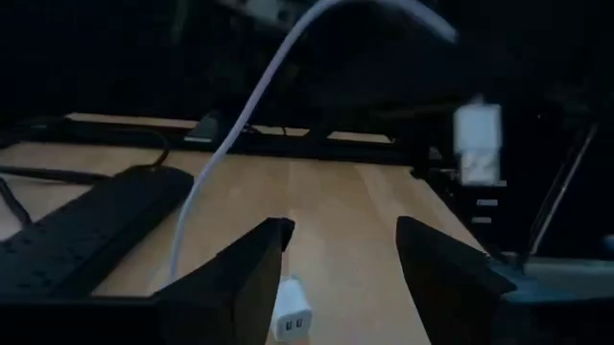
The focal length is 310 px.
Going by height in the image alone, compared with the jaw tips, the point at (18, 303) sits lower.
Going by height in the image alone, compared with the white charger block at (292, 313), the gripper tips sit higher.
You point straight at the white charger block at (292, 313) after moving 2.4 centimetres to the left and 12.9 centimetres down.
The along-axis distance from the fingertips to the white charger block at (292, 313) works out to 9.4 centimetres.
